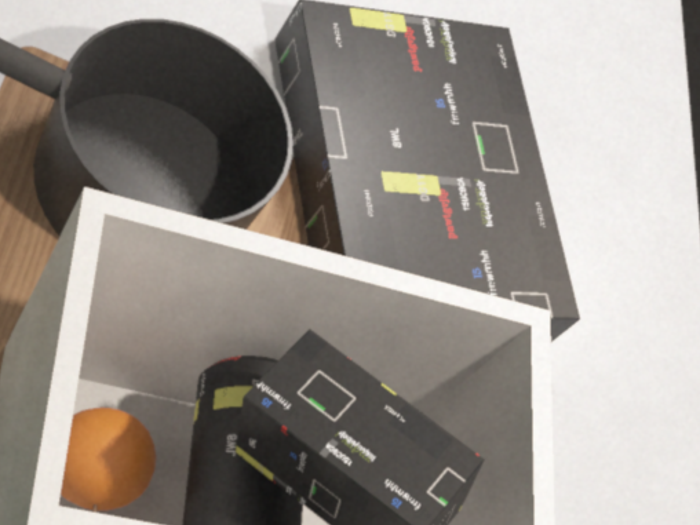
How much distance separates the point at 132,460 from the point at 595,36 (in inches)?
27.23

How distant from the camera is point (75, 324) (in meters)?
0.750

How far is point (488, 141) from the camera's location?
1.159 meters

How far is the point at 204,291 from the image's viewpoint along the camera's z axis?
86.0 centimetres

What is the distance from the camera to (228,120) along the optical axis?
1097mm

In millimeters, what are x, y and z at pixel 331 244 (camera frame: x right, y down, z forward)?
(-14, -14, 1069)

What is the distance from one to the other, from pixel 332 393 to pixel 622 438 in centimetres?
41.6

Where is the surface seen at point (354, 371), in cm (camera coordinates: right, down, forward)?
(0.3, 6.4, 82.0)

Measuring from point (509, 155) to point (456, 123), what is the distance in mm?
51

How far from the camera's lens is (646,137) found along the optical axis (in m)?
1.325

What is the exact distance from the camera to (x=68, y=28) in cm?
111.2

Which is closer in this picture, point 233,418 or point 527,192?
point 233,418

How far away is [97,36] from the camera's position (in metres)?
1.000

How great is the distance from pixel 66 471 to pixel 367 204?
1.058 ft

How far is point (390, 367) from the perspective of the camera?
3.072 ft

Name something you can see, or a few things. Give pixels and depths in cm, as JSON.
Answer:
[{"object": "box", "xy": [356, 452], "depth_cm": 79.1}, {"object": "pot", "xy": [124, 108], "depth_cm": 109.4}]
